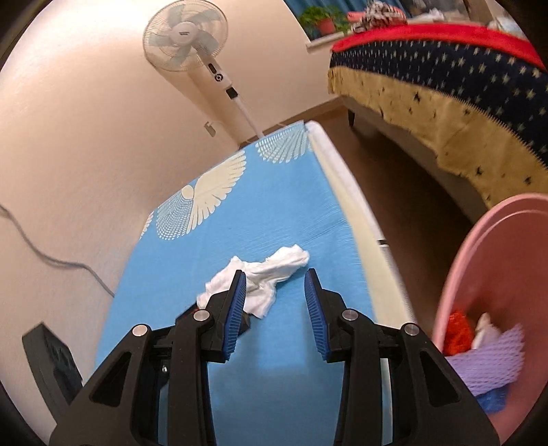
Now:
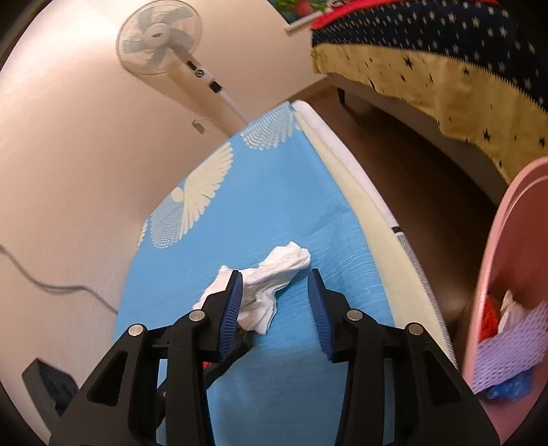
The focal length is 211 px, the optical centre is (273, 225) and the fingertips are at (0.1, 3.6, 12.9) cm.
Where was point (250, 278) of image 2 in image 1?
[256, 268]
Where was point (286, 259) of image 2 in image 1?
[288, 257]
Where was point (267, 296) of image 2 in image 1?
[268, 285]
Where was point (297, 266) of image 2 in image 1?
[297, 263]
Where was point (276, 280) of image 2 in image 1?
[278, 273]
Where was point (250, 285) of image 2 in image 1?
[255, 273]
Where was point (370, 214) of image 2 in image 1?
[363, 228]
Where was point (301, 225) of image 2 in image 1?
[304, 231]
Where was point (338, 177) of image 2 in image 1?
[339, 195]
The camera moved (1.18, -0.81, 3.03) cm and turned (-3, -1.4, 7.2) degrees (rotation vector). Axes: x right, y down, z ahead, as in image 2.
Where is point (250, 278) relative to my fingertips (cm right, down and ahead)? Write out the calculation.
Match in image 1: (256, 268)
Lens distortion: small
Corrected for the turn = (256, 268) rotated by (3, 1.4, -7.2) degrees = (266, 258)
Disparity in y = 258 − 278 = -20 px
Pixels from centre = 258 − 225 = 33 px
Depth = (focal length × move down − pixels from centre × move ahead) / disparity = (211 × (-0.81) − 33 × 3.03) / (-20) = (-170.91 − 99.99) / (-20) = -270.9 / (-20) = 13.5 cm
Right of the camera = (x − centre x) × depth / focal length = (250 − 273) × 13.5 / 211 = -1.5 cm
Down from the camera = (y − centre y) × depth / focal length = (278 − 225) × 13.5 / 211 = 3.4 cm
From the fingertips = (right, down, depth) − fingertips = (-1.5, 3.4, 13.5) − (0.1, 3.6, 12.9) = (-1.6, -0.2, 0.6) cm
If I closed now, would that point be between the fingertips? maybe
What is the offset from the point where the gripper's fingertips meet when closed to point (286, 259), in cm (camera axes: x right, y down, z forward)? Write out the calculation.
Match in image 1: (288, 257)
Lens distortion: small
Corrected for the turn = (288, 257) rotated by (3, 1.4, -7.2) degrees = (296, 243)
Disparity in y = 243 − 259 = -16 px
Pixels from centre = 243 − 225 = 18 px
Depth = (focal length × move down − pixels from centre × move ahead) / disparity = (211 × (-0.81) − 18 × 3.03) / (-16) = (-170.91 − 54.54) / (-16) = -225.45 / (-16) = 14.1 cm
Right of the camera = (x − centre x) × depth / focal length = (286 − 273) × 14.1 / 211 = 0.9 cm
Down from the camera = (y − centre y) × depth / focal length = (259 − 225) × 14.1 / 211 = 2.3 cm
From the fingertips = (right, down, depth) − fingertips = (0.9, 2.3, 14.1) − (0.1, 3.6, 12.9) = (0.8, -1.3, 1.2) cm
If I closed now, would that point be between the fingertips? maybe
